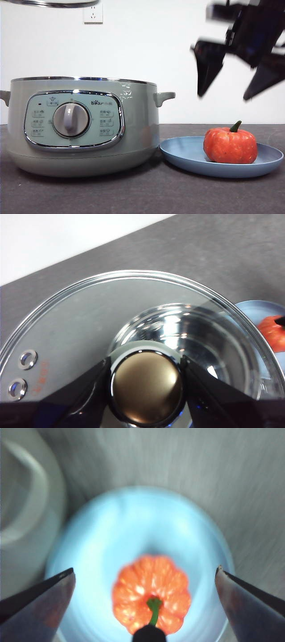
quick one: wrist camera frame, up or down for the fingers to point at the pumpkin seen at column 151, row 599
=> Down
L/R offset to the pumpkin seen at column 151, row 599 from the tips?
=> Right by 5 mm
Along the direction of approach, how far does the pumpkin seen at column 151, row 599 lie ahead of the tips?
=> Approximately 31 mm
